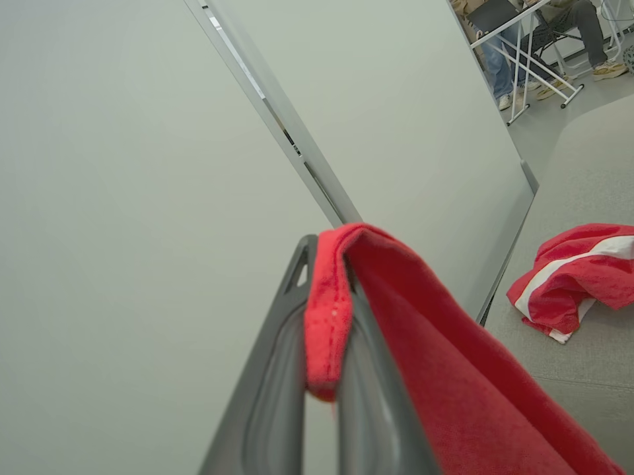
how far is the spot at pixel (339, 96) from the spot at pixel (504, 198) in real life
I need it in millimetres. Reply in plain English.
Measured in 3D, the distance from the spot at pixel (504, 198) to the spot at pixel (339, 96) is 781 mm.
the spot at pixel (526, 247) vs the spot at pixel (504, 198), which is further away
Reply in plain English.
Of the spot at pixel (526, 247) and the spot at pixel (504, 198), the more remote from the camera is the spot at pixel (504, 198).
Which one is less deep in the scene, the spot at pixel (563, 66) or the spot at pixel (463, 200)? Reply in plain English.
When the spot at pixel (563, 66) and the spot at pixel (463, 200) are compared by distance to the camera, the closer is the spot at pixel (463, 200).
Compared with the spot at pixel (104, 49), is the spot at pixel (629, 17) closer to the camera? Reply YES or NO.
NO.
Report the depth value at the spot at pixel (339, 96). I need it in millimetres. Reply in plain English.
The scene depth at the spot at pixel (339, 96) is 769 mm.
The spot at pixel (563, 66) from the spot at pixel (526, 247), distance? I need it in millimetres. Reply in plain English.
The segment joining the spot at pixel (563, 66) and the spot at pixel (526, 247) has a length of 3213 mm.
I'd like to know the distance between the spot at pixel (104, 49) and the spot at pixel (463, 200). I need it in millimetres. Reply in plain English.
The spot at pixel (104, 49) and the spot at pixel (463, 200) are 984 mm apart.
